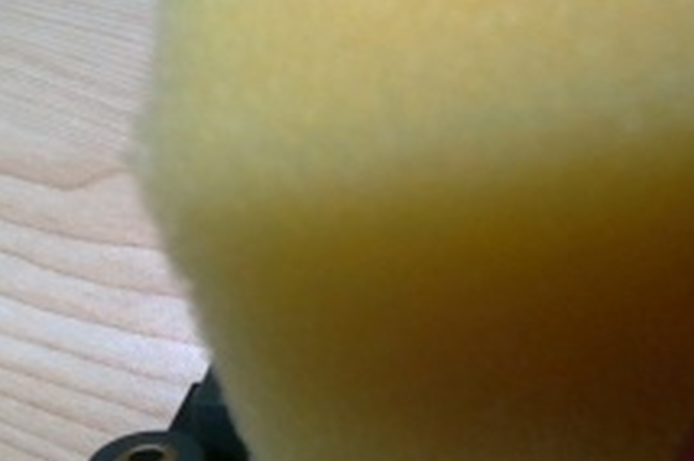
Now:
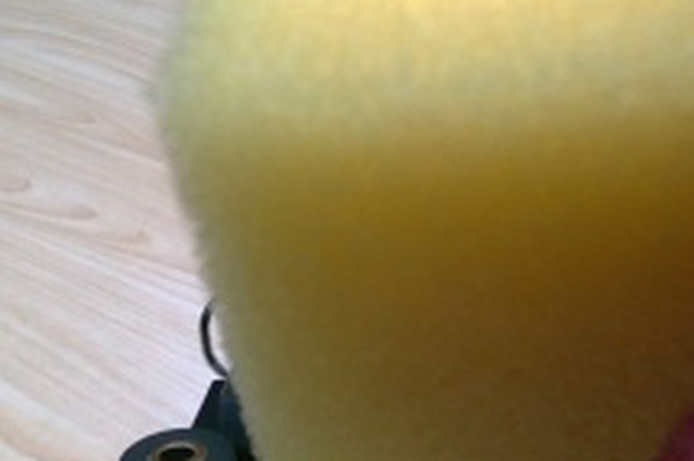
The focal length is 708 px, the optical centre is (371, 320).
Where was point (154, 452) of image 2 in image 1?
on the gripper
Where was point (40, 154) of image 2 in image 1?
out of view
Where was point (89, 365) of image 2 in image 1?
[28, 66]
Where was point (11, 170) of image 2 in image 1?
out of view
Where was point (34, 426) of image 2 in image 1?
out of view
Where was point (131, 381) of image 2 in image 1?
[84, 77]
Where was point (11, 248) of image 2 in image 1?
out of view
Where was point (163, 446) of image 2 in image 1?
on the gripper
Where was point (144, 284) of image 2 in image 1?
out of view
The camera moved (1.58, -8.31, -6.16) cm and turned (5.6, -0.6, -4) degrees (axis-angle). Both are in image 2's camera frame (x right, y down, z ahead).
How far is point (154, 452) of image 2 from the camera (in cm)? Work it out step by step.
Same point in image 1: it moves with the camera, so can't triangulate
Depth by eye ≈ 7.7 cm
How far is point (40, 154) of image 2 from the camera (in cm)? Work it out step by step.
Same point in image 1: out of view, so can't triangulate
Depth by eye ≈ 39.4 cm
